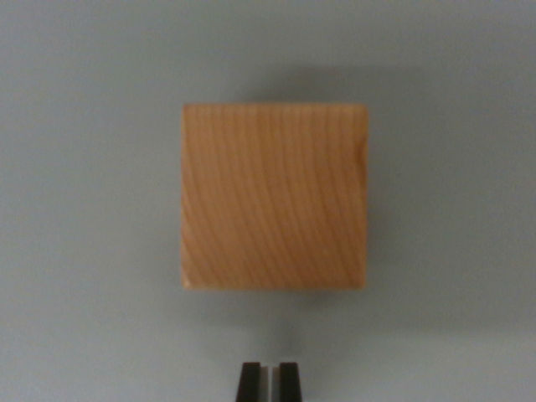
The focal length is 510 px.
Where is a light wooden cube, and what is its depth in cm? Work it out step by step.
Position in the image: (274, 197)
Endpoints: (272, 288), (274, 103)
Span in the image = √((274 − 272)² + (288 − 103)²) = 185 px
True span ≈ 4.4 cm
Depth = focal length × true span ÷ span in the image = 510 × 4.4 ÷ 185 = 12.1 cm
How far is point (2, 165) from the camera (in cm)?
16.0
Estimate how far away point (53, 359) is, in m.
0.161
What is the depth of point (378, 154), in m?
0.164
